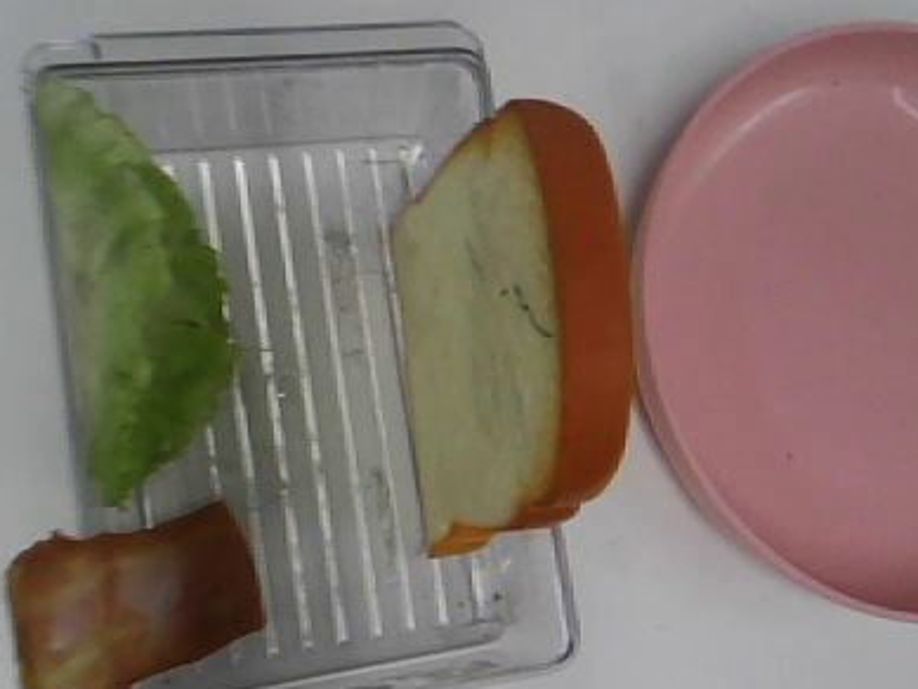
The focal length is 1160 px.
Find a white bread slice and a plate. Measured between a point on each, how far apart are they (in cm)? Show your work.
White bread slice: at (510, 251), depth ~ 27.7 cm
Plate: at (909, 296), depth ~ 42.9 cm
Gap in the image plane ~ 15.7 cm
Depth gap = 42.9 - 27.7 = 15.2 cm
Distance = sqrt(gap in the image plane**2 + depth gap**2) = sqrt(15.7**2 + 15.2**2) = 21.9 cm
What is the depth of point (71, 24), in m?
0.373
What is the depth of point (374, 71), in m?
0.350
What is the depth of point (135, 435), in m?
0.304
